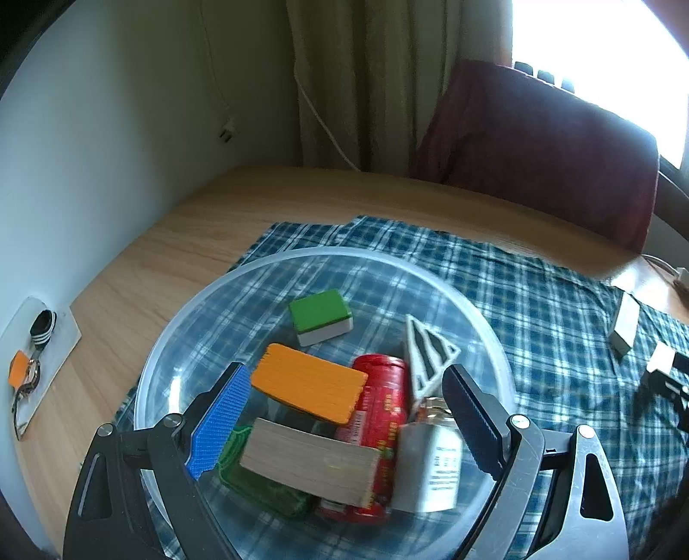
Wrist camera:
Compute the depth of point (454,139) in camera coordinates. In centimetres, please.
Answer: 39.9 centimetres
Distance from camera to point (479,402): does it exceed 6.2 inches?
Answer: No
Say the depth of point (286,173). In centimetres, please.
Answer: 45.0 centimetres
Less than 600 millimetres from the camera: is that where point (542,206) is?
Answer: Yes
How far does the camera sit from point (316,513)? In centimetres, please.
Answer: 9.6 centimetres
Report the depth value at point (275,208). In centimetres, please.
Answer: 34.4 centimetres
